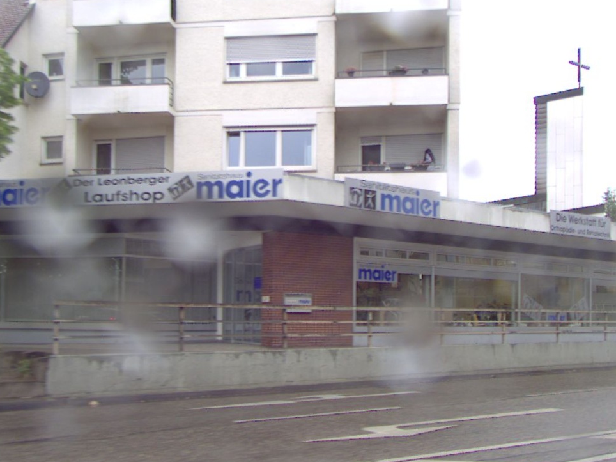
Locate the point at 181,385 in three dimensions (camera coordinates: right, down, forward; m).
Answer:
(-2.34, 2.74, 11.29)

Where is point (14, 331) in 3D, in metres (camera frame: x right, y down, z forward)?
(-7.58, 2.45, 15.38)

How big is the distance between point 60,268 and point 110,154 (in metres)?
6.60

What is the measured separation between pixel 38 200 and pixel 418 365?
9.64 m

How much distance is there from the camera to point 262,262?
15095 mm

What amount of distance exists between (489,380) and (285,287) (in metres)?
4.93

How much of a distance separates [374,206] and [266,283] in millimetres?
3035

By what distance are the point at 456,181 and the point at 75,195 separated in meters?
11.4

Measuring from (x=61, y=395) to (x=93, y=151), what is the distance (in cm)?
1331

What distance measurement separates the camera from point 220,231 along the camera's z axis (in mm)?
15565

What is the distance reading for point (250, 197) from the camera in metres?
13.5

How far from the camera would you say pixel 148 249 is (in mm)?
16176

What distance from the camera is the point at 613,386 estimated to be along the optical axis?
41.9 ft

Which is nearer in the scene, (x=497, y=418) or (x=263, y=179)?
(x=497, y=418)

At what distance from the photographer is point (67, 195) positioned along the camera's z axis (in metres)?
14.0

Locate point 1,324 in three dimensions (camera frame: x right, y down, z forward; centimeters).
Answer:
(-793, 229, 1539)

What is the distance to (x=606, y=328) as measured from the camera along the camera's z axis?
919 inches

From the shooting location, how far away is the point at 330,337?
15801 millimetres

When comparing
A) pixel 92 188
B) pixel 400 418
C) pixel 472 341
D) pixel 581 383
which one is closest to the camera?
pixel 400 418

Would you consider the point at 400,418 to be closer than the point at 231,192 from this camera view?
Yes

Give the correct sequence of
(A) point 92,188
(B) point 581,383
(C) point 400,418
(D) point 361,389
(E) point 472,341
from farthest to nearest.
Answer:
(E) point 472,341
(A) point 92,188
(B) point 581,383
(D) point 361,389
(C) point 400,418

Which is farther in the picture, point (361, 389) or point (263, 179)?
point (263, 179)

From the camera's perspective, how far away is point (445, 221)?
17.3m
